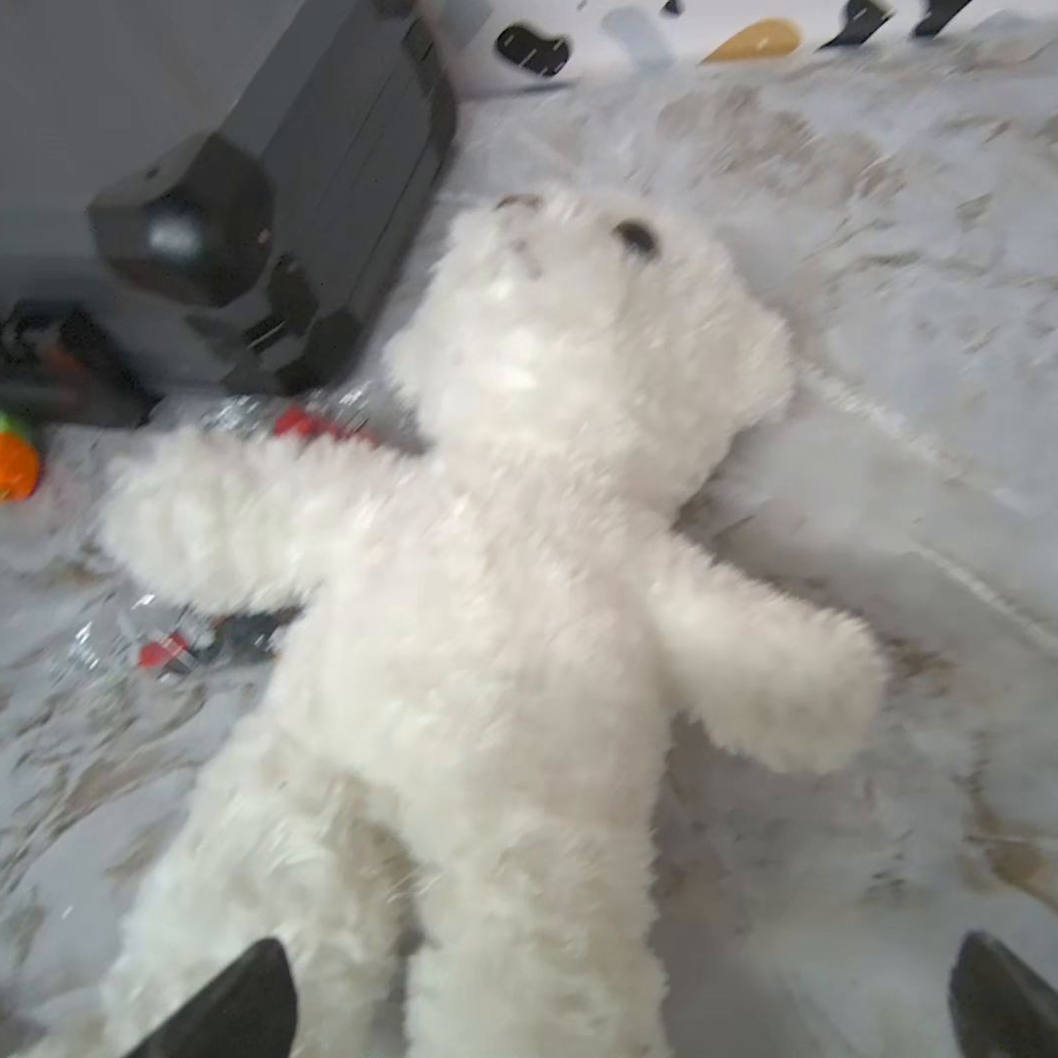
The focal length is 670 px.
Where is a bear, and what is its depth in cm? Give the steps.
Pixel: (511, 578)
Edge pixels: (408, 1042), (570, 193)
Size in pixels = sqrt((570 - 408)^2 + (1042 - 193)^2) = 864 px
Actual size ≈ 20.7 cm
Distance = focal length * actual size / size in pixels = 670 * 20.7 / 864 = 16.1 cm
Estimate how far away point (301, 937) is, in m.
0.148
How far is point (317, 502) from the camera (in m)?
0.192
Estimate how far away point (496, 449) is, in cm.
19.3
